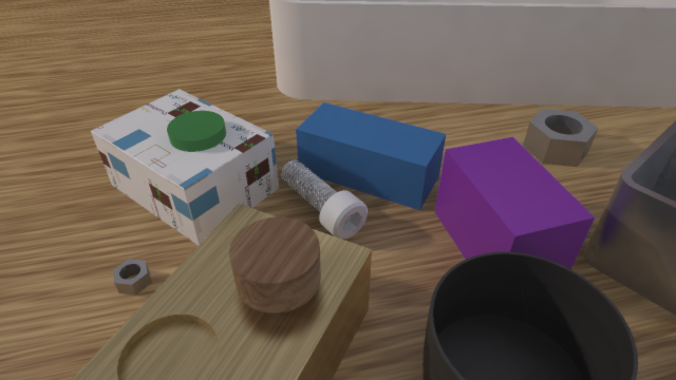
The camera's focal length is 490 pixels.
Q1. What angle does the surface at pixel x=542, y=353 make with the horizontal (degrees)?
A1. 0

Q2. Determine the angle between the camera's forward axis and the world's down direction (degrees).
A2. 50

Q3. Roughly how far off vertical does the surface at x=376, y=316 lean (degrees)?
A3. 90

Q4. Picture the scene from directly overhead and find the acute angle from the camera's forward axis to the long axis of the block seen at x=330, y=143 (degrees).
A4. 63

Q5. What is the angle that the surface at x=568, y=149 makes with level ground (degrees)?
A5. 90

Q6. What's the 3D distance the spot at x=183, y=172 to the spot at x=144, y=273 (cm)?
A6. 6

